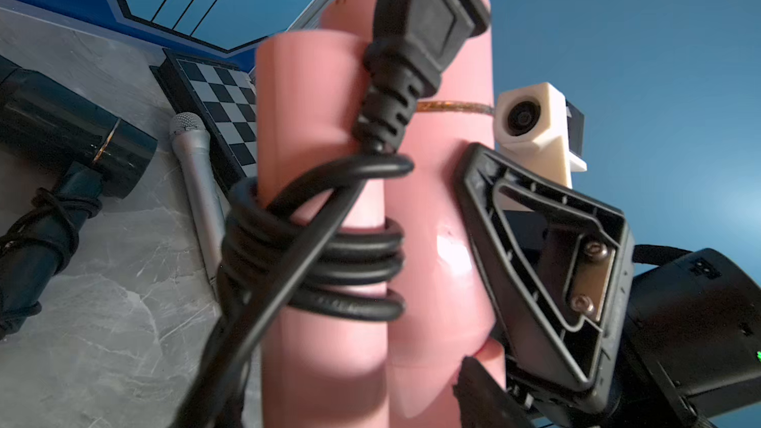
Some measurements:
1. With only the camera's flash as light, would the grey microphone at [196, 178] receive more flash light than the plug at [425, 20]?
No
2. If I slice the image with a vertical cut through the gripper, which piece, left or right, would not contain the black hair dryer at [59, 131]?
Right
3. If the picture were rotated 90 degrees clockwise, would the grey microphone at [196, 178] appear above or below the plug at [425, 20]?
Above
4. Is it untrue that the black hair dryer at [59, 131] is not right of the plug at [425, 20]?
No
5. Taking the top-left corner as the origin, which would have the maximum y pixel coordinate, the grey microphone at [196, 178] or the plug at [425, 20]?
The grey microphone
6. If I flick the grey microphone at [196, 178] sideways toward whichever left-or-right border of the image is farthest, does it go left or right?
Right
